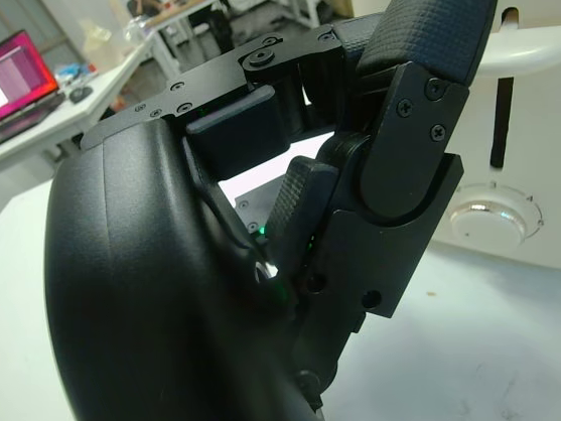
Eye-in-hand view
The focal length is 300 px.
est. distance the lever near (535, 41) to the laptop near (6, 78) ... 137 cm.
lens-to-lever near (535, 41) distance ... 8 cm.
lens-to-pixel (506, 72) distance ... 8 cm.
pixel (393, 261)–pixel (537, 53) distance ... 6 cm.
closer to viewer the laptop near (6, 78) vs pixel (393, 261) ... Pixel (393, 261).
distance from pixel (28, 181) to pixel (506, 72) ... 247 cm.
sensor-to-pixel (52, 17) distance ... 268 cm.
